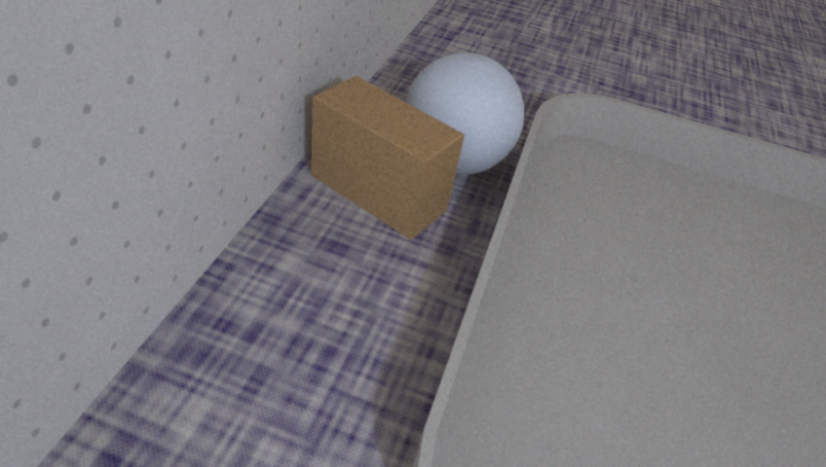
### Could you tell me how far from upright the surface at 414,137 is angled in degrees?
90

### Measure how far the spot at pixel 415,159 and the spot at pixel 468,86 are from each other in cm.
5.7

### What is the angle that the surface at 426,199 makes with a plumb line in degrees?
0

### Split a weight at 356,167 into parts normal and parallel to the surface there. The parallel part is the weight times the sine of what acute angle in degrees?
90

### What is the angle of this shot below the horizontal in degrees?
44

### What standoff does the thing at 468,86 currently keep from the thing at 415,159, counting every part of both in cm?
0.6

